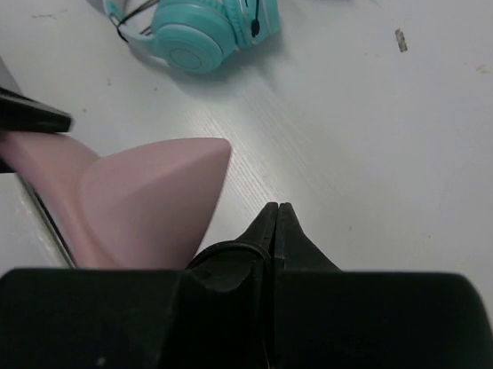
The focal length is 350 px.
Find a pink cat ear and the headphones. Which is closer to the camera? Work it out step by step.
Pink cat ear: at (135, 208), depth ≈ 10.1 cm
Headphones: at (196, 30), depth ≈ 32.7 cm
Compare the depths: 10.1 < 32.7
Closer to the camera: pink cat ear
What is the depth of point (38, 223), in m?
0.335
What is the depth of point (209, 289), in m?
0.042
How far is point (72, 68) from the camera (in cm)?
39.1
